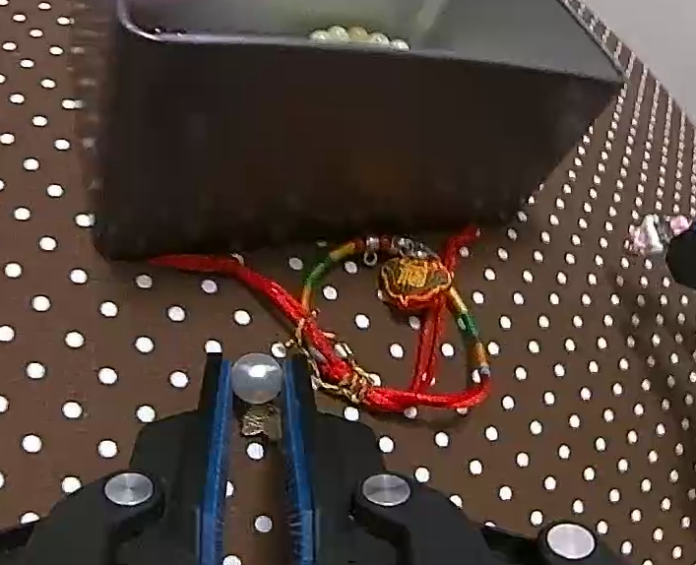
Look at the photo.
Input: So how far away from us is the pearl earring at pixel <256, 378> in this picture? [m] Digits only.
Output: 0.127
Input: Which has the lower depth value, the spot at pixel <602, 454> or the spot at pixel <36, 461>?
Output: spot at pixel <36, 461>
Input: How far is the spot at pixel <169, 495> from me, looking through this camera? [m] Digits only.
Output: 0.078
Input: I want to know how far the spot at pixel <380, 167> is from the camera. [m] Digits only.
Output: 0.150
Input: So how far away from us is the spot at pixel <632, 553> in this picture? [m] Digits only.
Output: 0.156
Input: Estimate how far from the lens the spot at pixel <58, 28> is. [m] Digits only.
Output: 0.177
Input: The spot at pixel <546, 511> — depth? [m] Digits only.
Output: 0.153
